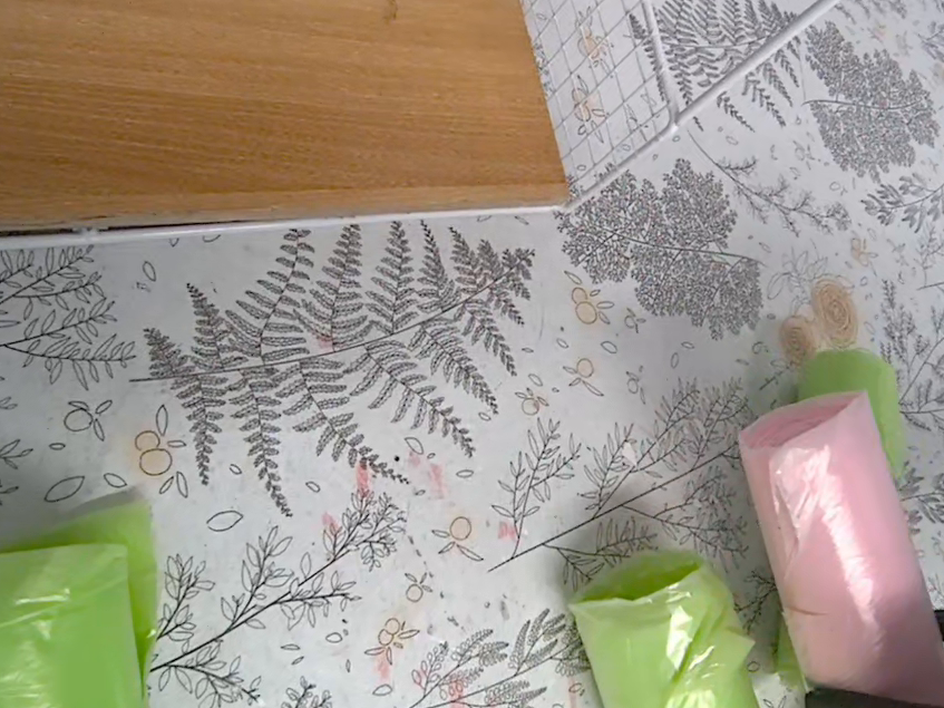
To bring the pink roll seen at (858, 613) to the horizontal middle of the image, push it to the left.
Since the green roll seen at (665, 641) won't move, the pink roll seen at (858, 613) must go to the left in the image to meet it.
